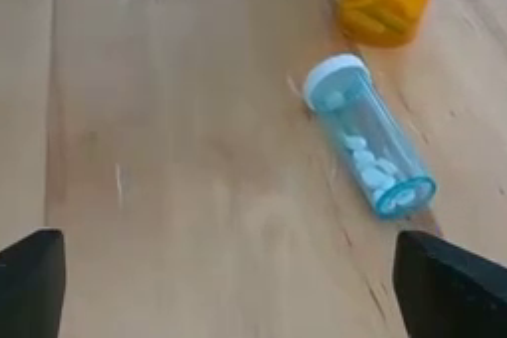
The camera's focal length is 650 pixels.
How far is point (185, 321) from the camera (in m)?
0.204
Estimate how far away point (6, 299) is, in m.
0.079
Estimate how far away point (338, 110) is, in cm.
24.7
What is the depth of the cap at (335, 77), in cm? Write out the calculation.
Actual span ≈ 2.5 cm
Edge pixels: (307, 101), (359, 58)
Apparent span = √((359 − 307)² + (101 − 58)²) = 67 px
Depth = focal length × actual span ÷ apparent span = 650 × 2.5 ÷ 67 = 24.3 cm
